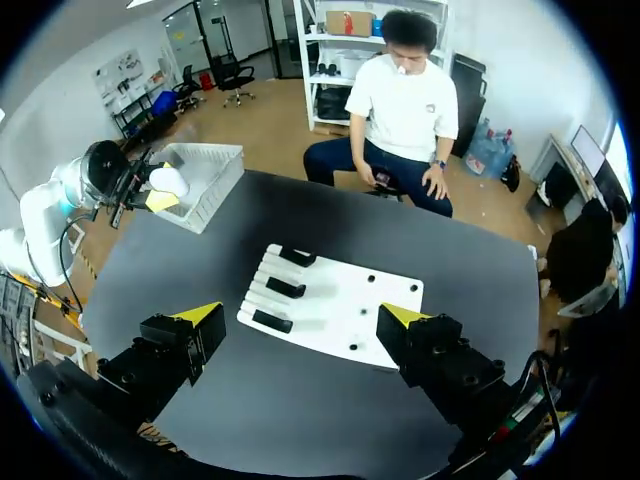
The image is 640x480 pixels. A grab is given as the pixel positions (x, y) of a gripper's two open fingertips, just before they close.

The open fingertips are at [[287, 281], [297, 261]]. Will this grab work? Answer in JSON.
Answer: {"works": false, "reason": "misses"}

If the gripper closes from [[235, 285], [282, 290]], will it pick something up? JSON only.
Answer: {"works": false, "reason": "finger_hits_object"}

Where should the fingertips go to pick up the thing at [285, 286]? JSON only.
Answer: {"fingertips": [[283, 302], [291, 280]]}

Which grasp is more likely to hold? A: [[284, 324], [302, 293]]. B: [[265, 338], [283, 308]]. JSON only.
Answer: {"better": "B", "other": "finger_hits_object"}

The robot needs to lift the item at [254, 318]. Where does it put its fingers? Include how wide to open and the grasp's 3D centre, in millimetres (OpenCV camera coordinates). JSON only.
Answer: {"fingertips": [[271, 335], [280, 312]], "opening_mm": 41, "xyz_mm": [-53, 148, 320]}

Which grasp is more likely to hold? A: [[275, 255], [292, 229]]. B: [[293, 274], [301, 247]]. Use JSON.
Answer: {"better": "B", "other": "slips"}

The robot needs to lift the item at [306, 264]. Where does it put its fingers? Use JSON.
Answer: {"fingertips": [[295, 271], [302, 250]]}

